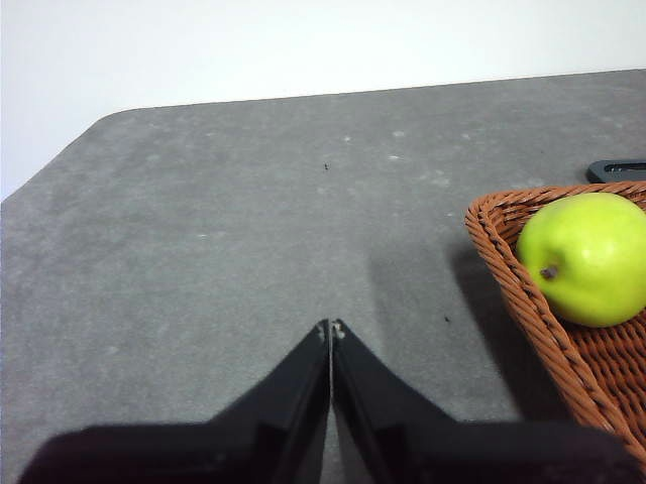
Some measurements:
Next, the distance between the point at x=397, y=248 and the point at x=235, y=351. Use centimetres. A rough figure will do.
Roughly 15 centimetres

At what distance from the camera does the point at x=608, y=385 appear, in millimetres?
Roughly 231 millimetres

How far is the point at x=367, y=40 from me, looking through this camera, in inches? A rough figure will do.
Roughly 27 inches

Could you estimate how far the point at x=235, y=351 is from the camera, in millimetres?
Roughly 286 millimetres

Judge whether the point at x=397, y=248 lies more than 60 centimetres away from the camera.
Nope

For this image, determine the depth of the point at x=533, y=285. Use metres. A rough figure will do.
Roughly 0.22 metres

